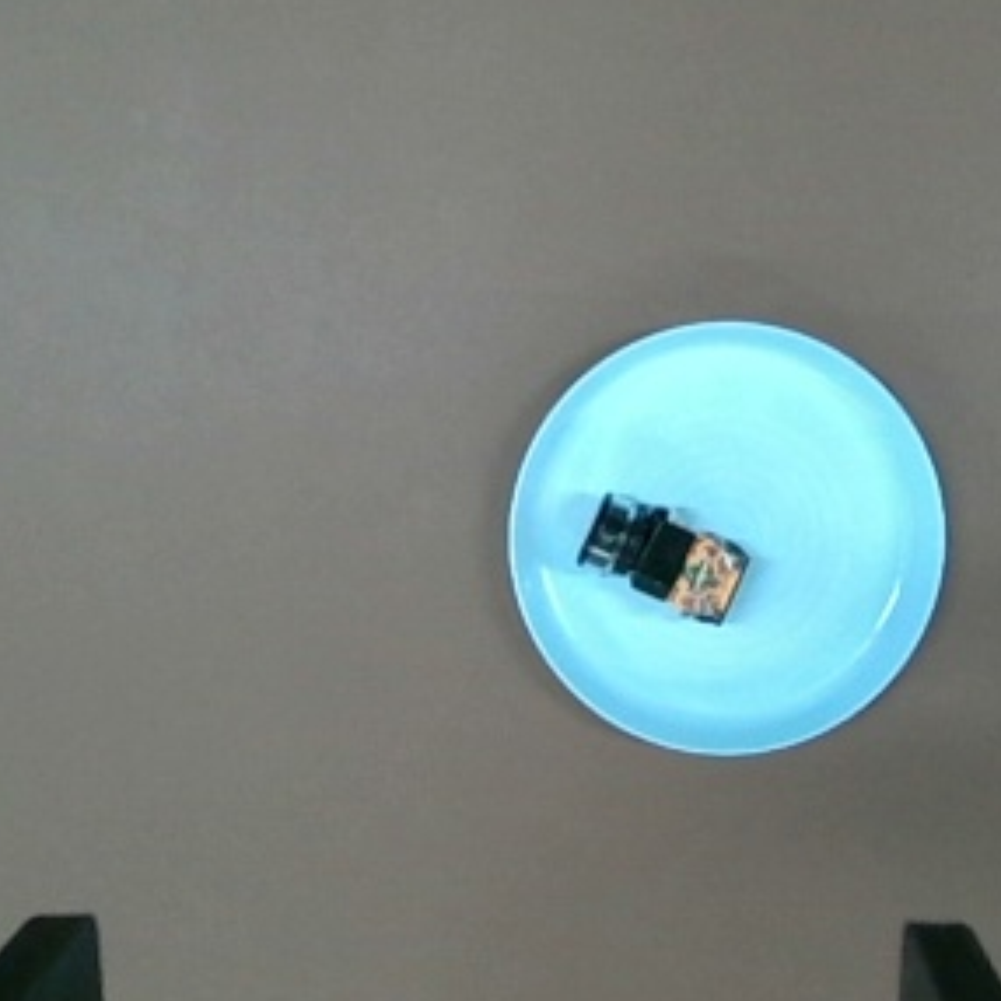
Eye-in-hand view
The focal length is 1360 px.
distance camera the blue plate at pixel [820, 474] 59.1 cm
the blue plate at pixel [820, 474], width 18.8 cm
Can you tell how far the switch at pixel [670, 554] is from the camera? 56.6 cm
